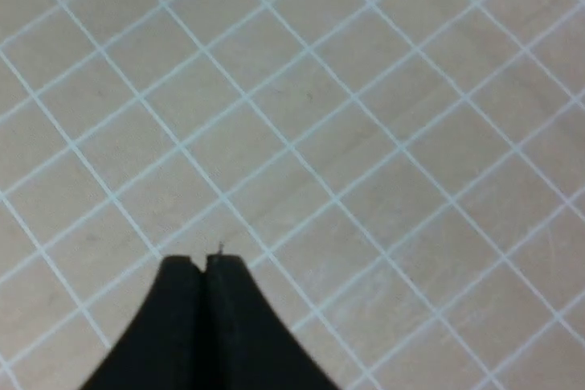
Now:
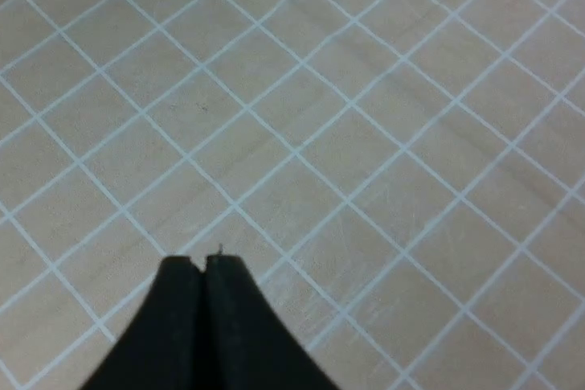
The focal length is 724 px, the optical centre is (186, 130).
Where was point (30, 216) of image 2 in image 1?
[133, 199]
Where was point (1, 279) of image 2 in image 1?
[106, 261]
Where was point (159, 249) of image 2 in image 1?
[257, 240]
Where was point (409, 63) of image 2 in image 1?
[530, 56]
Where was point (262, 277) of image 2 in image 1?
[358, 273]
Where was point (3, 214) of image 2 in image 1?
[107, 195]
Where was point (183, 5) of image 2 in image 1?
out of view
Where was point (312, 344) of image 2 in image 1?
[402, 343]
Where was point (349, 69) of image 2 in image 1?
[463, 58]
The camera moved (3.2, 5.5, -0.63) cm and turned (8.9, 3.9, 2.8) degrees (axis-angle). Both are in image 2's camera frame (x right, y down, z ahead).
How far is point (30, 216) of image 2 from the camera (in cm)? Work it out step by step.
In image 1: (133, 199)
Lens distortion: small
With the camera's turn undone = (133, 199) rotated by (-8.9, -3.9, -2.8) degrees = (87, 320)
Parallax in y = 320 - 216 = 104 px
Pixels from centre = 320 - 130 = 190 px
Depth = (focal length * move down - pixels from centre * move ahead) / parallax = (724 * 5.5 - 190 * (-0.63)) / 104 = (3982 - (-119.7)) / 104 = 4101.7 / 104 = 39.4 cm
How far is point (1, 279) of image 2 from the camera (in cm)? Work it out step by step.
In image 1: (106, 261)
Lens distortion: small
With the camera's turn undone = (106, 261) rotated by (-8.9, -3.9, -2.8) degrees = (61, 389)
Parallax in y = 389 - 279 = 110 px
Pixels from centre = 389 - 130 = 259 px
Depth = (focal length * move down - pixels from centre * move ahead) / parallax = (724 * 5.5 - 259 * (-0.63)) / 110 = (3982 - (-163.17)) / 110 = 4145.17 / 110 = 37.7 cm
